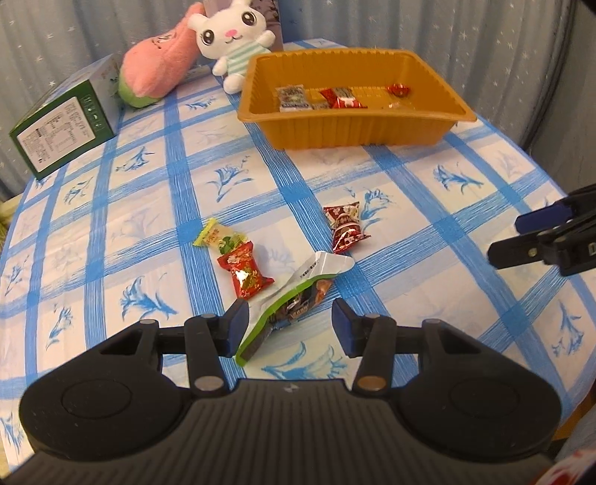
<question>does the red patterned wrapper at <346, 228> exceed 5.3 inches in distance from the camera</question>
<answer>yes</answer>
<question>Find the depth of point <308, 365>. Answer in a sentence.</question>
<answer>Seen from the camera, point <308, 365> lies at a depth of 7.3 inches.</answer>
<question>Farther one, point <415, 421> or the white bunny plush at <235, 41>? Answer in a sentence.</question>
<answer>Of point <415, 421> and the white bunny plush at <235, 41>, the one with the larger depth is the white bunny plush at <235, 41>.</answer>
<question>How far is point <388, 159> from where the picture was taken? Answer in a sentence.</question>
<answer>The scene depth at point <388, 159> is 12.0 inches.</answer>
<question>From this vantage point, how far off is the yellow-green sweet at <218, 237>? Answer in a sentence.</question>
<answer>The estimated depth of the yellow-green sweet at <218, 237> from the camera is 9.6 inches.</answer>
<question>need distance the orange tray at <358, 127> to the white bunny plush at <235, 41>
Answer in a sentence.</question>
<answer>The 3D distance between the orange tray at <358, 127> and the white bunny plush at <235, 41> comes to 10.6 inches.</answer>
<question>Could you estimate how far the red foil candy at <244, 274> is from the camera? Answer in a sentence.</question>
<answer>The estimated depth of the red foil candy at <244, 274> from the camera is 8.4 inches.</answer>
